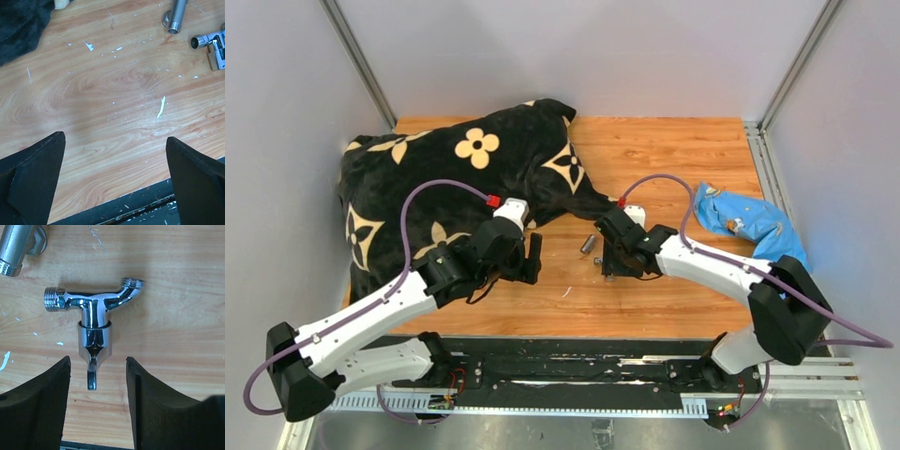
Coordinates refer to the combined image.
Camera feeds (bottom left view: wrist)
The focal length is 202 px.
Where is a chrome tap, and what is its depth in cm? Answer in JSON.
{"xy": [94, 313], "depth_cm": 15.6}
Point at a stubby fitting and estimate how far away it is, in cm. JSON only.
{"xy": [15, 248], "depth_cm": 13.8}
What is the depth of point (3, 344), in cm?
20.7
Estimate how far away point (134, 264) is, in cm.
15.9
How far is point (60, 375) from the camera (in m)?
0.112
